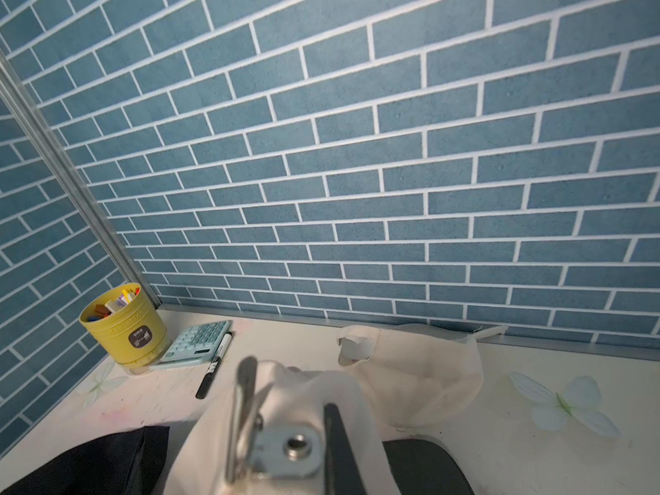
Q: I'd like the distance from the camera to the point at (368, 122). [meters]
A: 0.410 m
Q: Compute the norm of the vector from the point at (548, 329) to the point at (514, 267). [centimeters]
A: 13.6 cm
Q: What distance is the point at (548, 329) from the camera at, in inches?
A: 19.4 in
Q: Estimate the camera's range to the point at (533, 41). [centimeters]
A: 32.1 cm
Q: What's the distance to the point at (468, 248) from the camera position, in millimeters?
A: 462 mm
